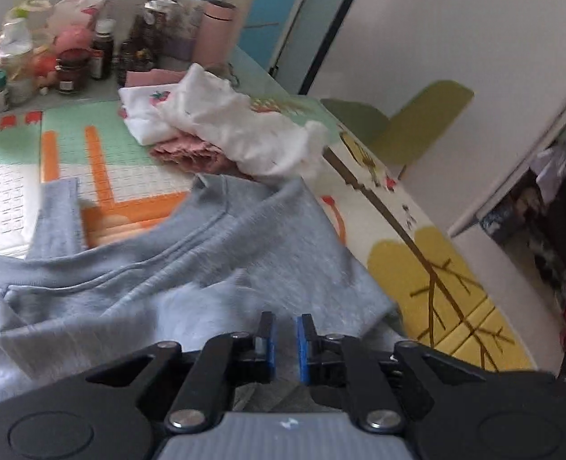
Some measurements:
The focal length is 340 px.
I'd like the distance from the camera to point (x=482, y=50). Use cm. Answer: around 125.6cm
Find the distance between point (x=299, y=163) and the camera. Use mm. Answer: around 464mm
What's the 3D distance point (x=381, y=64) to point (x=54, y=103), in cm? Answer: around 173.7cm
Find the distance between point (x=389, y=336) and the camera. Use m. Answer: around 0.339m
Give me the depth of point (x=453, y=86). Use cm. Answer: around 114.4cm
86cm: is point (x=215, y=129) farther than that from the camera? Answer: no
